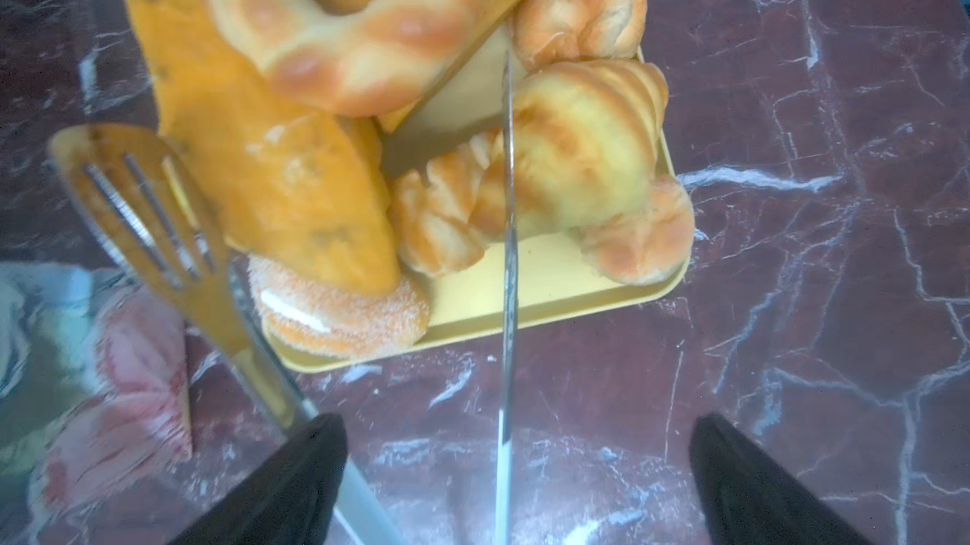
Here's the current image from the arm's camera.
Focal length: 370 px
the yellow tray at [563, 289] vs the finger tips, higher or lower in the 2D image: higher
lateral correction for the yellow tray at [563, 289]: right
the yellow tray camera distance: 237 mm
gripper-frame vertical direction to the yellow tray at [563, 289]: down
